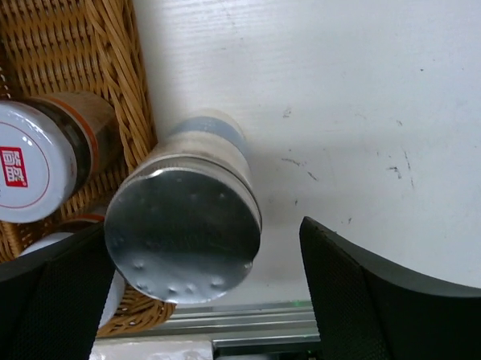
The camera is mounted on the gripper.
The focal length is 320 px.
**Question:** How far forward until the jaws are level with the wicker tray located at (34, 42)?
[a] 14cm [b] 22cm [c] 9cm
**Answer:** a

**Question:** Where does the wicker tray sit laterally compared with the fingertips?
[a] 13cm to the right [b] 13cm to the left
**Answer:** b

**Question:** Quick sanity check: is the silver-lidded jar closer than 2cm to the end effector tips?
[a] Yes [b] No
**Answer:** b

